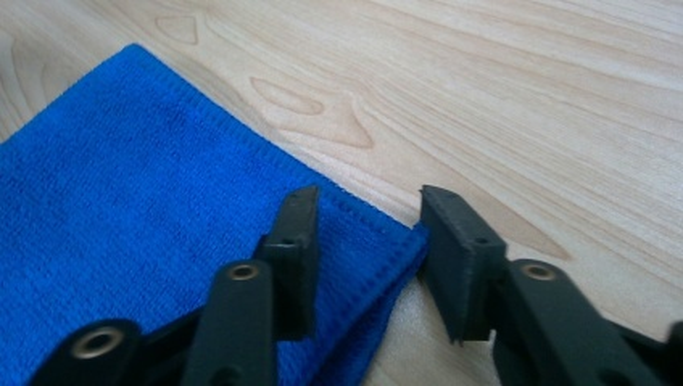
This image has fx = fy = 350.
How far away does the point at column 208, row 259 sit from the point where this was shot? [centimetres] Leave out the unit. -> 9.4
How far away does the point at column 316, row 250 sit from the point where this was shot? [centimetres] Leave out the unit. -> 8.3
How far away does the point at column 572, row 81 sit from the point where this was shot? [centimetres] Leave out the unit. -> 13.1
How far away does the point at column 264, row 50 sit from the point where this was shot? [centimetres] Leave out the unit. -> 15.4
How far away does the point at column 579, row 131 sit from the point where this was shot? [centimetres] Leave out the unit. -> 12.2
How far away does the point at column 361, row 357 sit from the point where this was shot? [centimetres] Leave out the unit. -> 8.1
